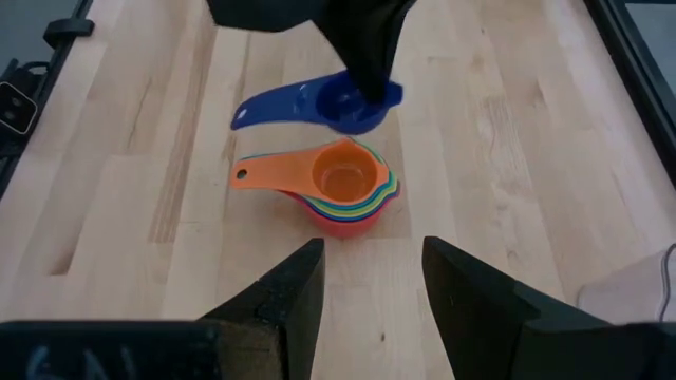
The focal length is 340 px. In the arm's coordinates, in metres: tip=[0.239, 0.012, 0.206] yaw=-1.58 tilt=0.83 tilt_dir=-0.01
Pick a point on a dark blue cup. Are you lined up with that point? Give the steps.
Dark blue cup: pixel (329, 102)
Spot straight below the gripper: (350, 323)
Gap right in the picture ≈ -0.018 m
Gap up in the picture ≈ 0.131 m
Picture right, in the arm's axes = (cos(yaw), sin(yaw)) = (cos(-1.58), sin(-1.58)) = (-0.009, -1.000)
Picture up, in the arm's axes = (-sin(yaw), cos(yaw)) = (1.000, -0.009)
Move = gap right * picture right + gap up * picture up = -0.018 * (-0.009, -1.000) + 0.131 * (1.000, -0.009) = (0.131, 0.017) m
Target = tip + move = (0.239, 0.012) + (0.131, 0.017) = (0.370, 0.029) m
Distance to move = sqrt(0.131^2 + 0.017^2) = 0.132 m
Lined up (within 0.02 m)? 0.132 >= 0.02, so no
